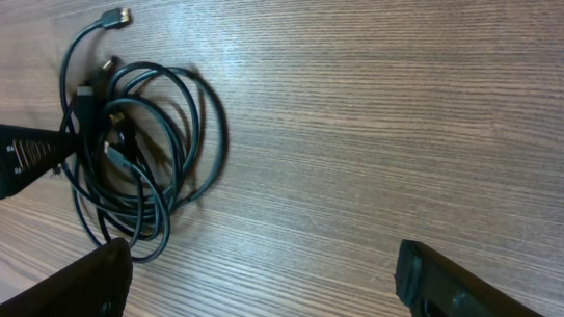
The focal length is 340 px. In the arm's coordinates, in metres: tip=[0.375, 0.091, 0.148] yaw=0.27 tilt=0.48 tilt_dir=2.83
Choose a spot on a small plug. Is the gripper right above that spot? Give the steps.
Small plug: pixel (116, 18)
Where the gripper would land: (359, 147)
Gap right in the picture ~ -0.224 m
Gap up in the picture ~ 0.100 m
Picture right, in the arm's axes = (cos(yaw), sin(yaw)) = (cos(0.27), sin(0.27)) = (0.964, 0.267)
Picture up, in the arm's axes = (-sin(yaw), cos(yaw)) = (-0.267, 0.964)
Move = gap right * picture right + gap up * picture up = -0.224 * (0.964, 0.267) + 0.100 * (-0.267, 0.964) = (-0.243, 0.037) m
Goal = tip + move = (0.375, 0.091) + (-0.243, 0.037) = (0.132, 0.128) m
Distance to move = sqrt((-0.243)**2 + 0.037**2) = 0.246 m
Lined up (within 0.02 m)? 0.246 >= 0.02, so no
